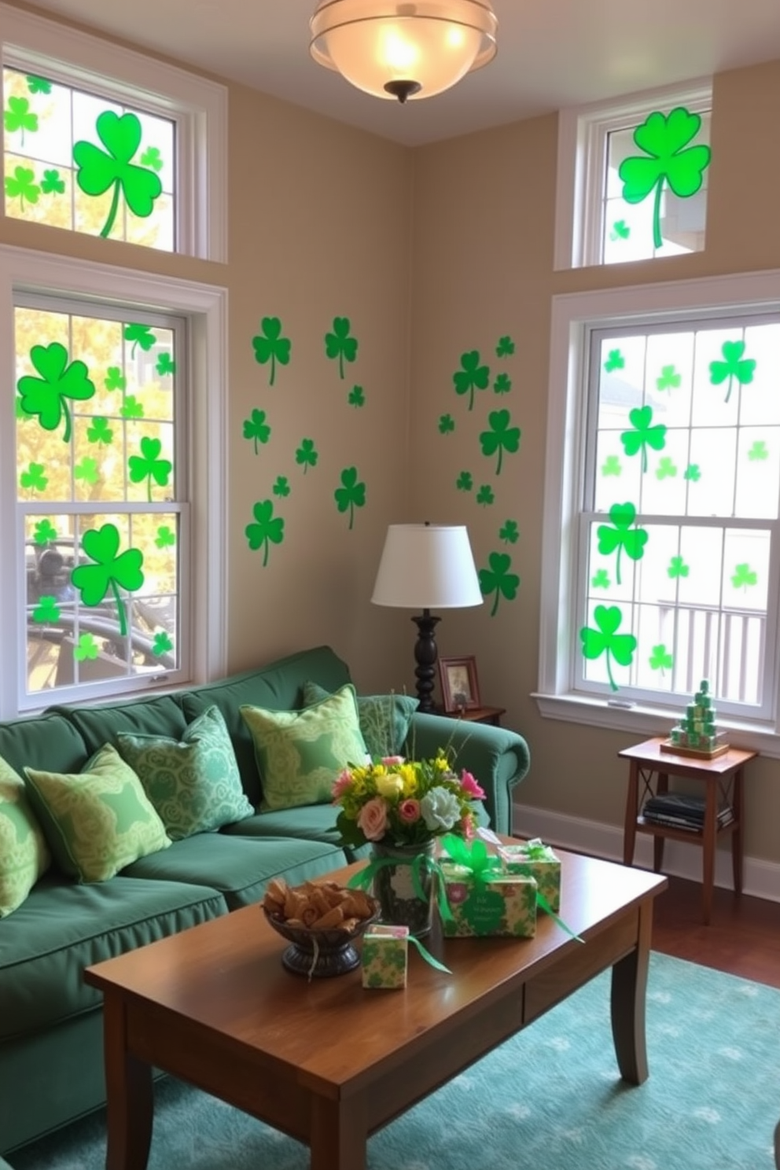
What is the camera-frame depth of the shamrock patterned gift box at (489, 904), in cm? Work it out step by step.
Edges: (446, 898), (536, 898)
Actual span parallel to the image plane ≈ 19.2 cm
Span in pixels = 536 − 446 = 90 px
Focal length ≈ 1070 px
Distance = focal length × actual span / span in pixels = 1070 × 19.2 / 90 = 228.3 cm
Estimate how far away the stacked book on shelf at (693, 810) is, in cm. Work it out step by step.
Edges: (645, 802), (733, 820)
Actual span parallel to the image plane ≈ 32.1 cm
Span in pixels = √((733 − 645)² + (820 − 802)²) = 90 px
Distance = focal length × actual span / span in pixels = 1070 × 32.1 / 90 = 381.6 cm
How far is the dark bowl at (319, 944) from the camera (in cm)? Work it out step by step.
Edges: (263, 911), (374, 914)
Actual span parallel to the image plane ≈ 21.8 cm
Span in pixels = √((374 − 263)² + (914 − 911)²) = 111 px
Distance = focal length × actual span / span in pixels = 1070 × 21.8 / 111 = 210.1 cm
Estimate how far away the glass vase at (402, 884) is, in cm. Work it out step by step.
Edges: (421, 843), (420, 938)
Actual span parallel to the image plane ≈ 20.1 cm
Span in pixels = √((421 − 420)² + (938 − 843)²) = 95 px
Distance = focal length × actual span / span in pixels = 1070 × 20.1 / 95 = 226.4 cm
